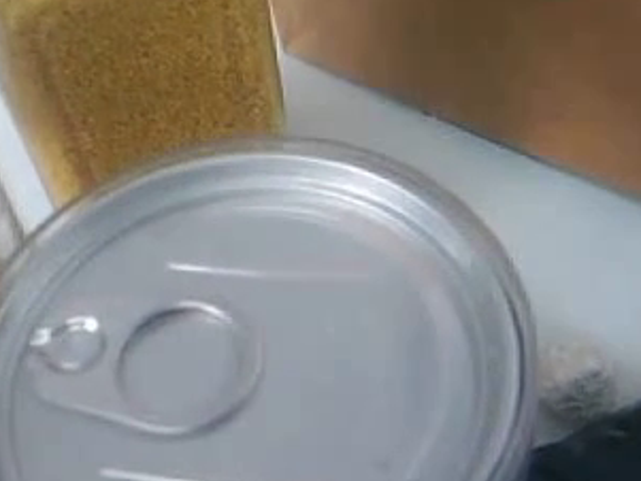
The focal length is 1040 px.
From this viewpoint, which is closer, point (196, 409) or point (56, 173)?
point (196, 409)

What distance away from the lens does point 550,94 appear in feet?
0.91

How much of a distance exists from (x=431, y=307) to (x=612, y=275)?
0.15m

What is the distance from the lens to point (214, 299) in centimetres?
13.9

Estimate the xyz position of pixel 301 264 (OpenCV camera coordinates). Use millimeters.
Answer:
(-3, 3, 141)

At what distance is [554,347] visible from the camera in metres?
0.26

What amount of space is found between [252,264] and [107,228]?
22 mm

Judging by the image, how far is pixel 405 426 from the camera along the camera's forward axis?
12.6 cm

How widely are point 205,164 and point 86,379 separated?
1.45 inches

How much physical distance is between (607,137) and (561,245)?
3.0 centimetres

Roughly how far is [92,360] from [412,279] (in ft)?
0.14

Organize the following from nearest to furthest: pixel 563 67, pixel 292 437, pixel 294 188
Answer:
pixel 292 437, pixel 294 188, pixel 563 67

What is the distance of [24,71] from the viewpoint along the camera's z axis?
0.602ft

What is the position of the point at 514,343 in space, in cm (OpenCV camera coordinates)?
(2.4, 1.3, 13.1)

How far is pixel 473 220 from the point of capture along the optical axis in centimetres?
14.1

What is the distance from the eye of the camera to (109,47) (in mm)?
188

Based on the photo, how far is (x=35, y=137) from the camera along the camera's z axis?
19.5 cm

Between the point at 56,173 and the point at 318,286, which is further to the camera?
the point at 56,173

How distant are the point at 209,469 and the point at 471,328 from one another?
0.121ft

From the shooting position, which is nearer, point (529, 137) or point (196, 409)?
point (196, 409)

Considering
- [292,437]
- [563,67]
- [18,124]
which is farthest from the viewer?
[563,67]

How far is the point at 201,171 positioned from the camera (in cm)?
15.1

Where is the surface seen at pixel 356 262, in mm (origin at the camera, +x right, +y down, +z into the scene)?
(5, 3, 141)
